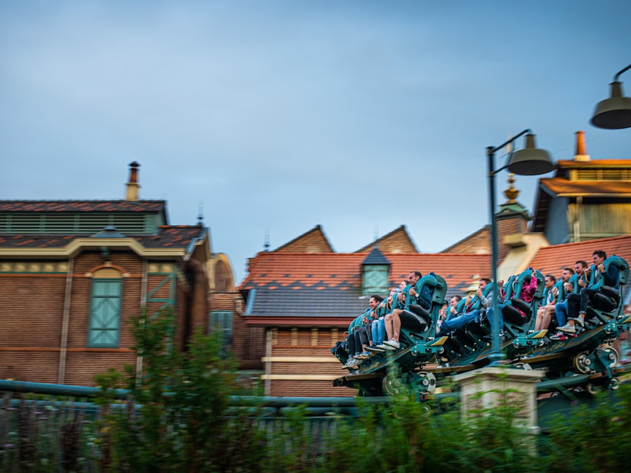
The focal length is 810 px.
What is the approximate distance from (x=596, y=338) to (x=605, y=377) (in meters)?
1.45

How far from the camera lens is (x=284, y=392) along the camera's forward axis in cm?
2430

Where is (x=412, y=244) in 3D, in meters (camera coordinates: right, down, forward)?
(4.60, 0.37, 38.27)

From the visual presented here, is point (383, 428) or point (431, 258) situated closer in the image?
point (383, 428)

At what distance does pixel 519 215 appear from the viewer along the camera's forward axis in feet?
101

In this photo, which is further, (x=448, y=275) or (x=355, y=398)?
(x=448, y=275)

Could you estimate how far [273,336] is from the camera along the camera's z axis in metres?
24.7

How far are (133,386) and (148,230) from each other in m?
19.9

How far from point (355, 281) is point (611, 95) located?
16228 millimetres

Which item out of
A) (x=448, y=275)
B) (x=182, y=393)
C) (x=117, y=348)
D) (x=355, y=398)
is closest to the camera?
(x=182, y=393)

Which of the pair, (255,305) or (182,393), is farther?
(255,305)

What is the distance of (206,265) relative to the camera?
29.5 meters

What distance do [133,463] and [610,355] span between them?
11090mm

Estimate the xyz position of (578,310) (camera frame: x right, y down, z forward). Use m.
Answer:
(5.03, 1.41, 15.47)

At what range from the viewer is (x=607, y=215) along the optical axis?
30111 mm

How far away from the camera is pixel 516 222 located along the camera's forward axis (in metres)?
30.6

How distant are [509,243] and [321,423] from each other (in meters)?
21.6

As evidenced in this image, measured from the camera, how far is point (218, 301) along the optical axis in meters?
30.7

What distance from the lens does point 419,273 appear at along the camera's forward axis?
16.6 metres

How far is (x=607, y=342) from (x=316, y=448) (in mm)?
9774

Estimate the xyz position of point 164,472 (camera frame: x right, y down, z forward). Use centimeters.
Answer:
(-116, 182, 621)

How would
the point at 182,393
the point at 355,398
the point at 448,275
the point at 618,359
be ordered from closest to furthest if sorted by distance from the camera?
the point at 182,393 < the point at 355,398 < the point at 618,359 < the point at 448,275

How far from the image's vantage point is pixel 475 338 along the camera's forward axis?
1738 cm
